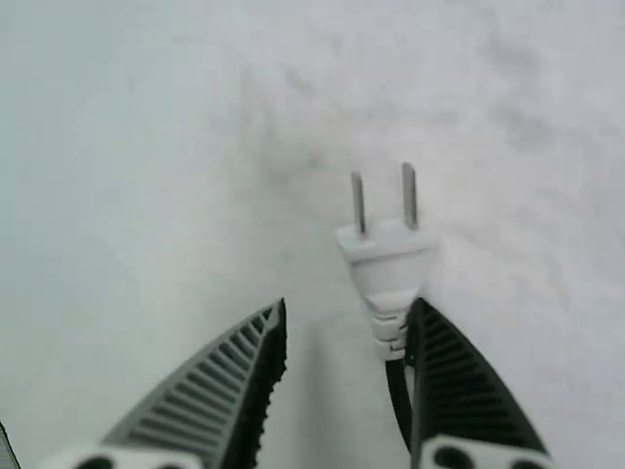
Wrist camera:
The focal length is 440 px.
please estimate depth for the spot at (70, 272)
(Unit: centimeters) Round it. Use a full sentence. Relative to the camera, the spot at (70, 272) sits at a depth of 21 cm.
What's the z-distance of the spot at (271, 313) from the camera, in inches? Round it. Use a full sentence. From where the picture was taken, the spot at (271, 313) is about 5 in away.
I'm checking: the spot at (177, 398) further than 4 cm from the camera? yes
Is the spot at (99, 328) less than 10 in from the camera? yes
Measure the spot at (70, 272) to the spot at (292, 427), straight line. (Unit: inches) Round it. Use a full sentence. The vector from the spot at (70, 272) to the spot at (292, 427) has a length of 5 in.
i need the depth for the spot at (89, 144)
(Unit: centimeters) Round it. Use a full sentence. The camera is separated from the spot at (89, 144) by 18 cm.
